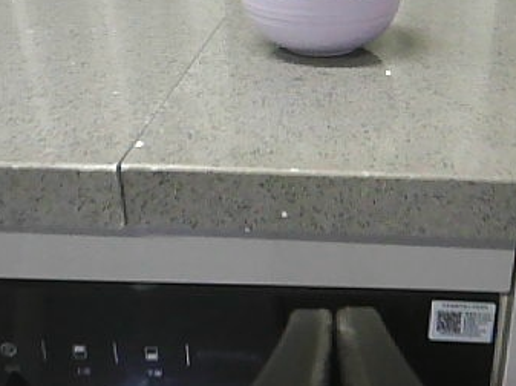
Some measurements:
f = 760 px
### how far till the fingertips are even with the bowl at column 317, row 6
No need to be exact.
43 cm

